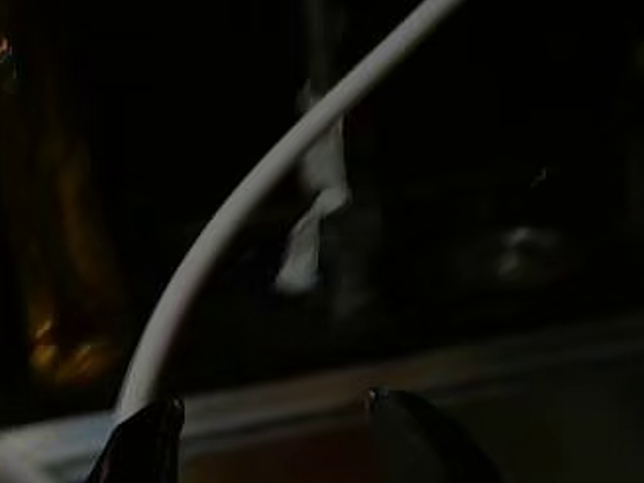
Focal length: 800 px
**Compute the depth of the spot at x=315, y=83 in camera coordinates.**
About 42.1 cm

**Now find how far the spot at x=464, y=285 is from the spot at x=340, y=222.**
About 8.8 cm

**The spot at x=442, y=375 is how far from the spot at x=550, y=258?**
About 10.6 cm

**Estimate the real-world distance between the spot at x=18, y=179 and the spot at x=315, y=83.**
About 15.9 cm

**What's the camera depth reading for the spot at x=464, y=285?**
About 45.2 cm

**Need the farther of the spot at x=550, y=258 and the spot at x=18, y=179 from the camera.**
The spot at x=550, y=258

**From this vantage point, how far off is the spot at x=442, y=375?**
About 40.6 cm

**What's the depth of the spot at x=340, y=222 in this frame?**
About 40.9 cm

